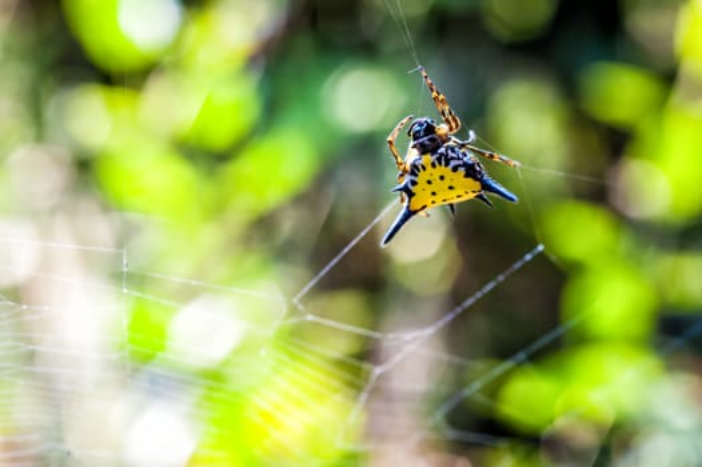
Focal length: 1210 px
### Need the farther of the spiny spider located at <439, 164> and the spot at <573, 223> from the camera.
spot at <573, 223>

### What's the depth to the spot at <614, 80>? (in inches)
6.1

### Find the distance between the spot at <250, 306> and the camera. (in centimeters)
15.6

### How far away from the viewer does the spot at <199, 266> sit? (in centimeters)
15.9

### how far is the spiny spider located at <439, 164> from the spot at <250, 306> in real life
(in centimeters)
5.0

